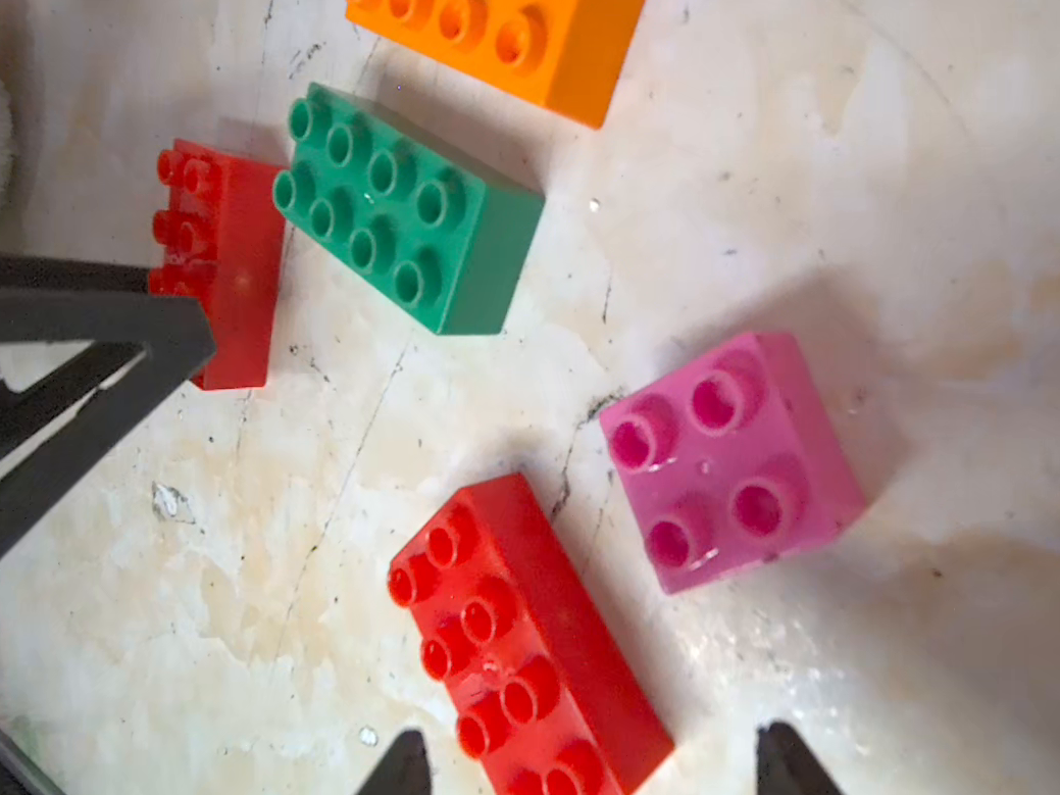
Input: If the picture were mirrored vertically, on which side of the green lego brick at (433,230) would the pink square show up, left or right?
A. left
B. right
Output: B
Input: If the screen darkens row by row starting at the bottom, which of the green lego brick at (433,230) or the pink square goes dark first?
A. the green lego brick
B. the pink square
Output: B
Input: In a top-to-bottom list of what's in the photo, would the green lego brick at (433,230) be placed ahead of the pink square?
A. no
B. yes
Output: B
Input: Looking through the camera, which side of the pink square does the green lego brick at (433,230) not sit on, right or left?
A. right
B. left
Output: A
